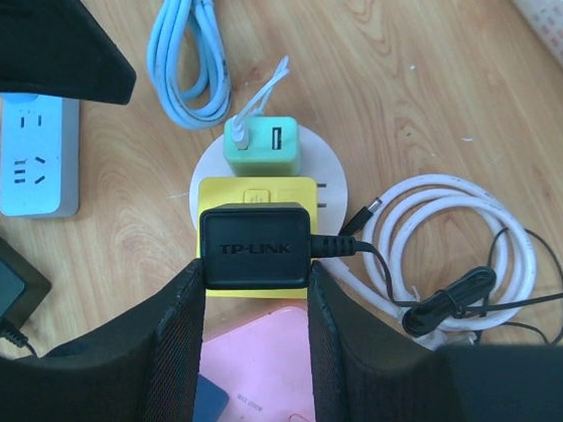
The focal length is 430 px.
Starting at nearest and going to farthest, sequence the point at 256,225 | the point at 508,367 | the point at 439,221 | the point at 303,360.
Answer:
the point at 508,367, the point at 256,225, the point at 303,360, the point at 439,221

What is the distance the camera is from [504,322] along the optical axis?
26.6cm

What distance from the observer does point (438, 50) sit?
311mm

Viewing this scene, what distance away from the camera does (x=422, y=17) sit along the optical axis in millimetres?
316

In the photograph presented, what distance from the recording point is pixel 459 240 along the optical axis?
291 millimetres

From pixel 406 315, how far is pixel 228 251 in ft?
0.519

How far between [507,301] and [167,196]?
0.236 meters

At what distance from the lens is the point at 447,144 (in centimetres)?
30.1

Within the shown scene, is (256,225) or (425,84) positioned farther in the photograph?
(425,84)

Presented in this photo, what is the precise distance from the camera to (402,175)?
0.983 ft

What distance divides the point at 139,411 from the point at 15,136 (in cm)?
28.5

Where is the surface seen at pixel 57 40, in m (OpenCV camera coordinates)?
(-0.058, -0.044, 0.111)

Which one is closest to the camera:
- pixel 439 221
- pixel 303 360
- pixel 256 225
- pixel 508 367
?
pixel 508 367

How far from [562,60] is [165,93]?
0.264 m

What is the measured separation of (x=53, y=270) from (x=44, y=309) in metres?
0.028

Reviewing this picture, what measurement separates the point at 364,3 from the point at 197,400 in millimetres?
291

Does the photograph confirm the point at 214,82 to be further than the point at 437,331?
Yes

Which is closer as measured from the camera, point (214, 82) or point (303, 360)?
point (303, 360)

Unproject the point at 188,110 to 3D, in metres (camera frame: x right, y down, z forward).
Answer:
(-0.061, -0.067, 0.286)

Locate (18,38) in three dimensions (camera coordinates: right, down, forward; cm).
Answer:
(-6.6, -4.3, 10.7)

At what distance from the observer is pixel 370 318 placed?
0.091m

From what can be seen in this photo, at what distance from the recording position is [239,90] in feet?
1.038

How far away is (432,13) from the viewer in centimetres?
31.6
